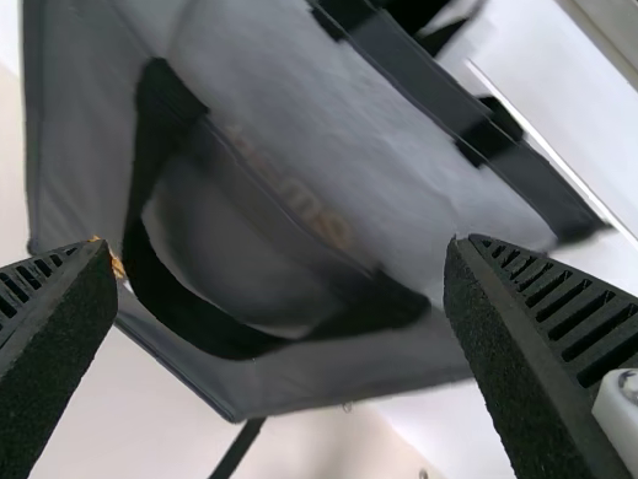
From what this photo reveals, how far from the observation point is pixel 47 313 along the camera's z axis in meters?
0.08

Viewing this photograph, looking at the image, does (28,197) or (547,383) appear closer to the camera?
(547,383)

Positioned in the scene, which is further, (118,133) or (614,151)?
(614,151)

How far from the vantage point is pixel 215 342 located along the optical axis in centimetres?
27.4

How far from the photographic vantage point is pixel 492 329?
0.290ft

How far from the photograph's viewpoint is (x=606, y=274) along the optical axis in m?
0.34

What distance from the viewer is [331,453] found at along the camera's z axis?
582 millimetres

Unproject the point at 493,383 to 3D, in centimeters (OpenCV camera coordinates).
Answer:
(3.2, 2.6, 8.9)

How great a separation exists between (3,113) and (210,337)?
44.0cm

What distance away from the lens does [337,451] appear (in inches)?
23.09

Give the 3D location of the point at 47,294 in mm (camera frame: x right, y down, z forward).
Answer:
(-51, 10, 90)

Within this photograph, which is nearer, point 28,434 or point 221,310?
point 28,434

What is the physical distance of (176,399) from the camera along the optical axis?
0.51 meters

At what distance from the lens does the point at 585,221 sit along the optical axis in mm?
291

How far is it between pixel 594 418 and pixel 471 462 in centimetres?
60.9

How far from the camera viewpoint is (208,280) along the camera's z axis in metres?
0.26

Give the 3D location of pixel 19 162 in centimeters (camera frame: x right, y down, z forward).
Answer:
(-33.0, -8.5, 52.1)

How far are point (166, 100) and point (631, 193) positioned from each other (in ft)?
1.46

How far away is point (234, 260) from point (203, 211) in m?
0.03

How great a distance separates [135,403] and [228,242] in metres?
0.34

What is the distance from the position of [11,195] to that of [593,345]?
0.57 m

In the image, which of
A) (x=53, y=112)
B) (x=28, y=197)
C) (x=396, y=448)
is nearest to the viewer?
(x=53, y=112)

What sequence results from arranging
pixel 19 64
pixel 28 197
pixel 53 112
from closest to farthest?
1. pixel 53 112
2. pixel 28 197
3. pixel 19 64
